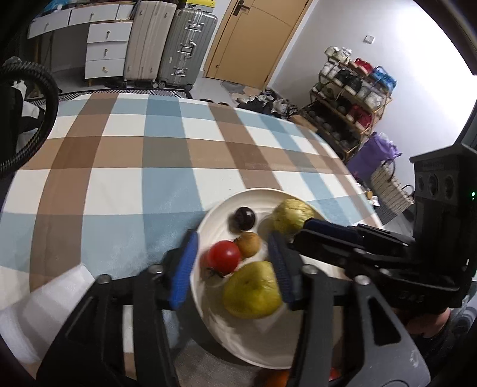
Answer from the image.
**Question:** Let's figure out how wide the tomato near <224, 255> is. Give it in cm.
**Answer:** about 2.6 cm

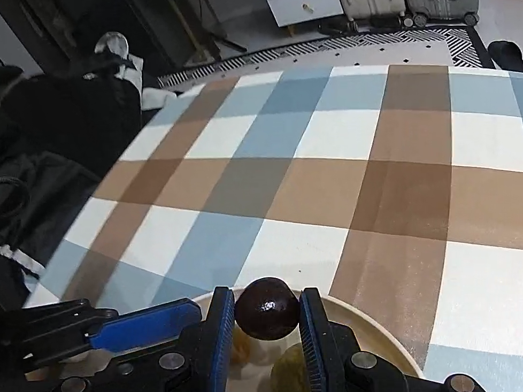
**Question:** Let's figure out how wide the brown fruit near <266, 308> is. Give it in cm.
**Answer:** about 2.3 cm

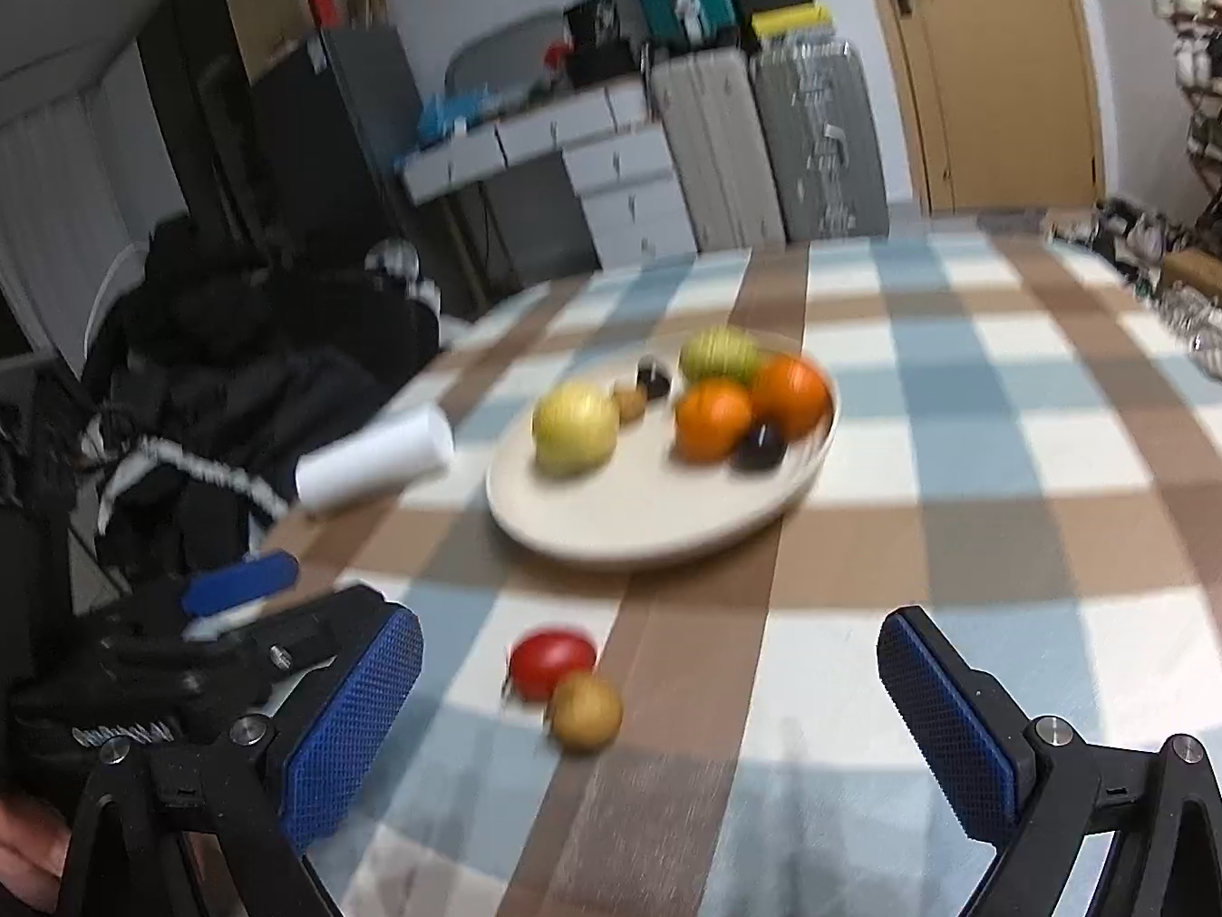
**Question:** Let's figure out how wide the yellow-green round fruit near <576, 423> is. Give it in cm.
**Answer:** about 4.8 cm

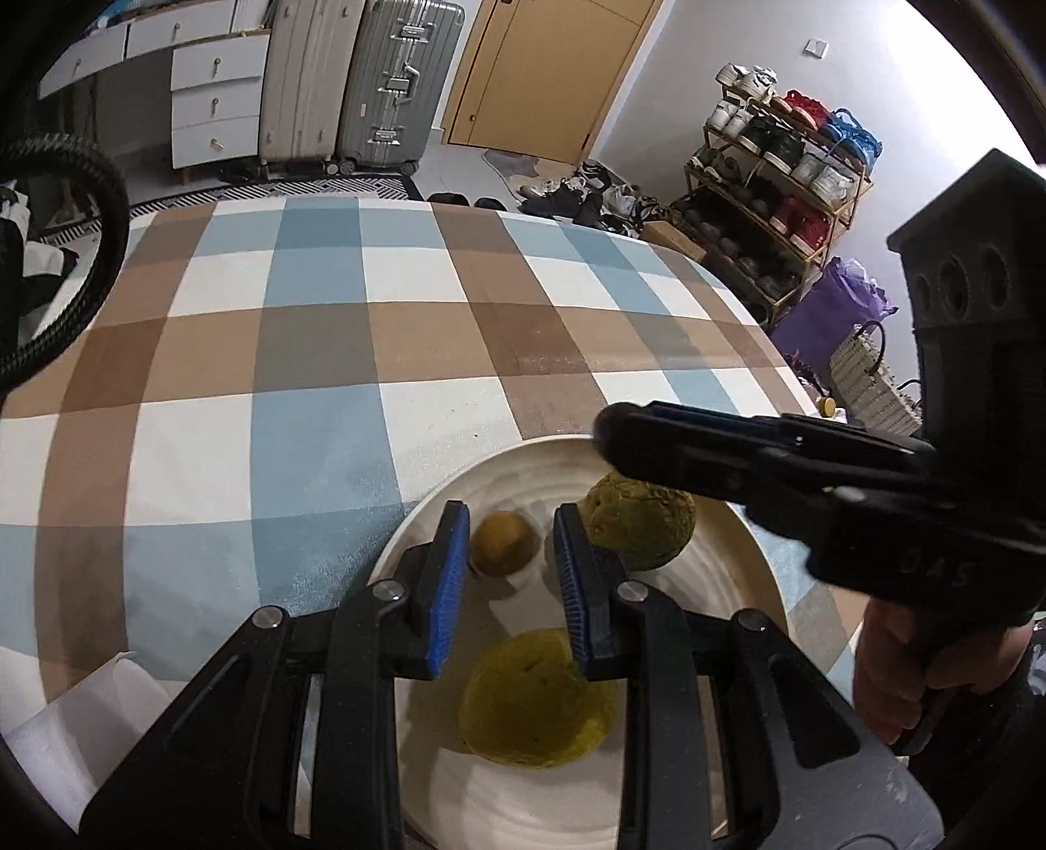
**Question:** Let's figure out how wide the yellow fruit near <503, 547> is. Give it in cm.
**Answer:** about 2.8 cm

